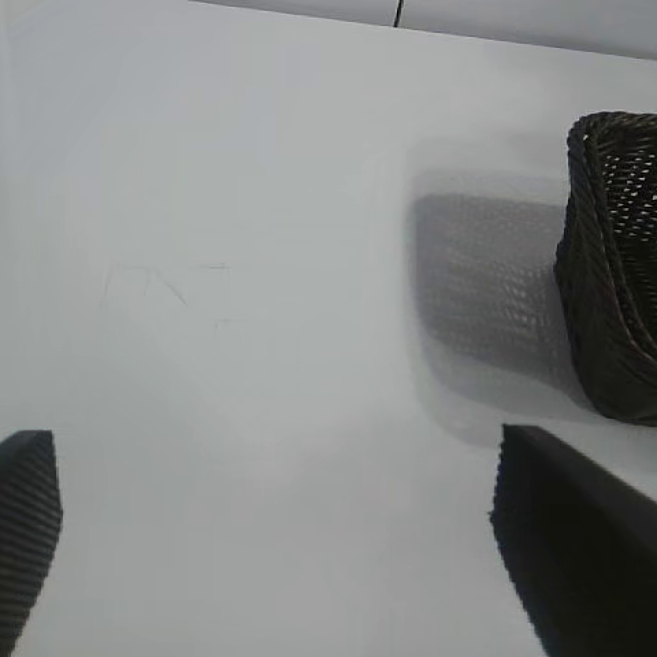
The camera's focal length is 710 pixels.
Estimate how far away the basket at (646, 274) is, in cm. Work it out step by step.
Real span ≈ 19.5 cm
Edges: (633, 114), (633, 423)
Span in pixels = 423 − 114 = 309 px
Distance from the camera = focal length × real span / span in pixels = 710 × 19.5 / 309 = 44.8 cm
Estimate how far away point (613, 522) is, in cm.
9.0
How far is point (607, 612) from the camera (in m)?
0.092
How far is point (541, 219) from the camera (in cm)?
50.8
